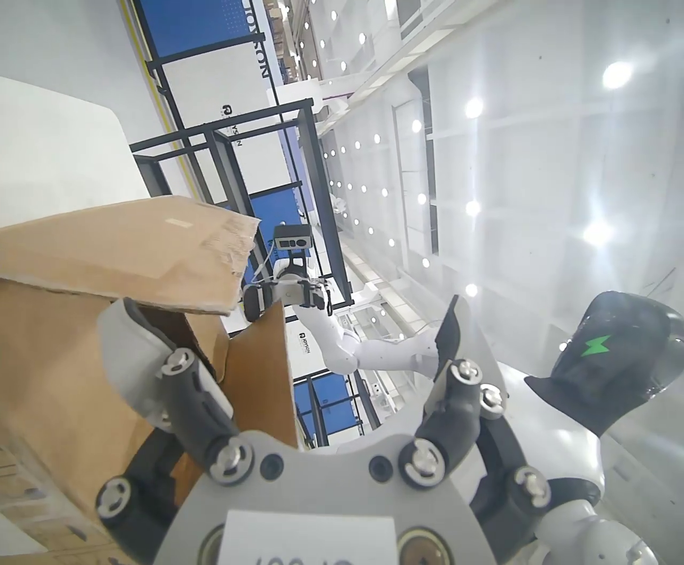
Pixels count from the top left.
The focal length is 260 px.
With pixel (130, 389) set to zero depth, pixel (456, 35) sits at 3.60 metres.
Of pixel (142, 115) and pixel (495, 126), the one farther from the camera is pixel (495, 126).
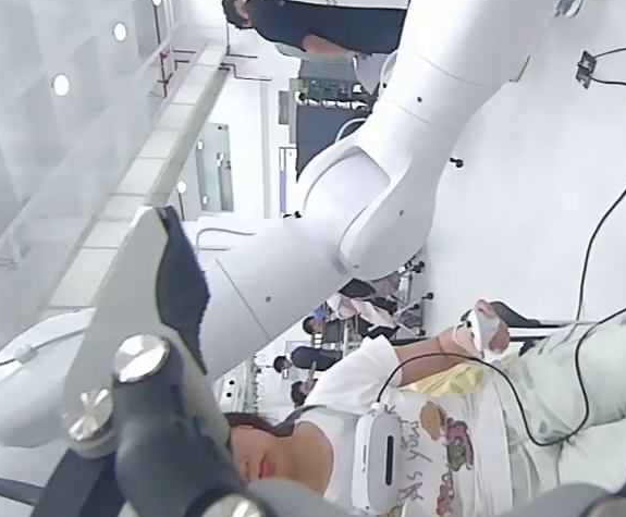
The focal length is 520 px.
With pixel (418, 422) set to zero depth, pixel (567, 219) sits at 0.90 metres.
Of pixel (310, 191) and pixel (131, 371), the one farther from the camera is pixel (310, 191).
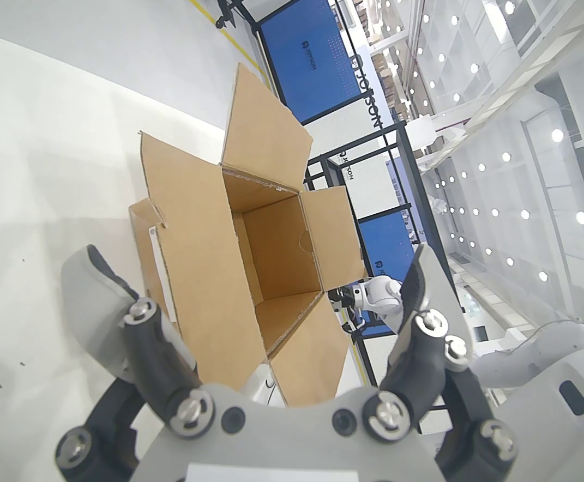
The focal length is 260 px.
With pixel (180, 218) set to zero depth, pixel (349, 211) sits at 0.41 metres.
Of pixel (179, 305) and pixel (308, 151), the one farther from the camera is pixel (308, 151).
